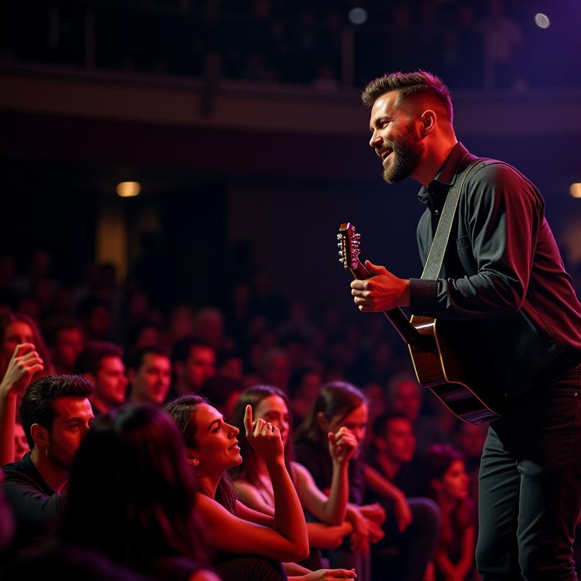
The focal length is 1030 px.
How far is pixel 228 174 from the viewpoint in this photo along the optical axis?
10.3 meters

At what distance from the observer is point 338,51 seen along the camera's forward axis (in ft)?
34.1

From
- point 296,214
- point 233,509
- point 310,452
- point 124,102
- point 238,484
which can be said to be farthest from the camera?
point 296,214

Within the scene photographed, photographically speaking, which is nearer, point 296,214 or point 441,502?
point 441,502

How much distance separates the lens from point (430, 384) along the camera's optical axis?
264 cm

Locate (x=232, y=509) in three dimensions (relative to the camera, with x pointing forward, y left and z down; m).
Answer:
(3.14, 0.18, 0.67)

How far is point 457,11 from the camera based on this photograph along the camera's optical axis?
10635mm

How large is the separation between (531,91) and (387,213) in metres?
2.48

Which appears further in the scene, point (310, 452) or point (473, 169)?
point (310, 452)

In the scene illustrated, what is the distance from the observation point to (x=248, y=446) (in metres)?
3.89

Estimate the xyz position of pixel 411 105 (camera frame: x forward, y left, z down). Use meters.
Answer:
(2.69, -0.32, -0.48)

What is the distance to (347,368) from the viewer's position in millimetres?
8814

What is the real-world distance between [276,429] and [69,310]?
5.16m

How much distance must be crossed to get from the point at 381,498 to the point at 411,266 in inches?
291

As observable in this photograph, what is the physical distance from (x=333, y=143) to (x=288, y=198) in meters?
1.61

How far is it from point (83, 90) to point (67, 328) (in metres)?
4.62

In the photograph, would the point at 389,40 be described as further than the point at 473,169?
Yes

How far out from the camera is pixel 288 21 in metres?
10.2

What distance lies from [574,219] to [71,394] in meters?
9.92

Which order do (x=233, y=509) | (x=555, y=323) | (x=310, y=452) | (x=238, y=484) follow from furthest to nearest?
(x=310, y=452) → (x=238, y=484) → (x=233, y=509) → (x=555, y=323)

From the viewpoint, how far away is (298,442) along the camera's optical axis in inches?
188

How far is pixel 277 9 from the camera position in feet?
35.1

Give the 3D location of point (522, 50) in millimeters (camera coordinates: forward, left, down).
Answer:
(10397, -2353, -2437)
